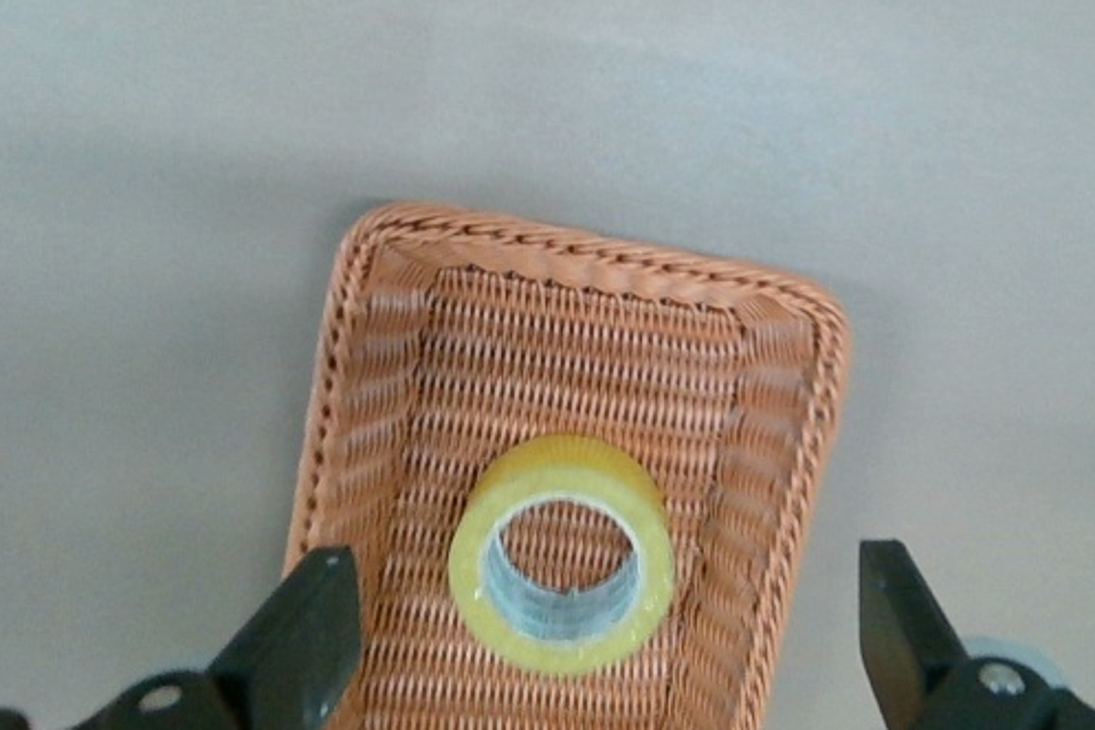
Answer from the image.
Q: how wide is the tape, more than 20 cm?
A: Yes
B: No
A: B
